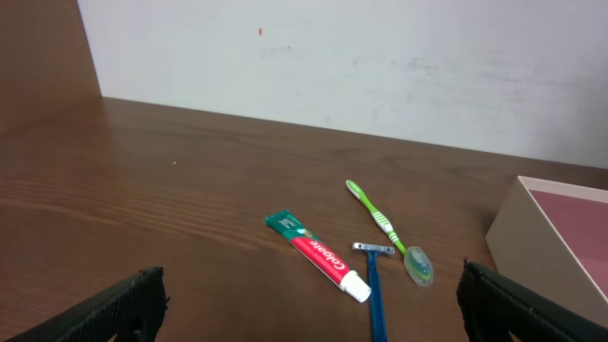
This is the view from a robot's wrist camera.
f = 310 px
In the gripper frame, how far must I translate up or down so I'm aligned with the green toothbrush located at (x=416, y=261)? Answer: down: 14.8 cm
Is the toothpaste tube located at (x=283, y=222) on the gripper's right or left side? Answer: left
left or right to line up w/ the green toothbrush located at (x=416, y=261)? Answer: right
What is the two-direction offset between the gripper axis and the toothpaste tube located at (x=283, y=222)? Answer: left: 2.6 cm, down: 13.4 cm
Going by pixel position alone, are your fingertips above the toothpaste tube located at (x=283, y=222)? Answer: no
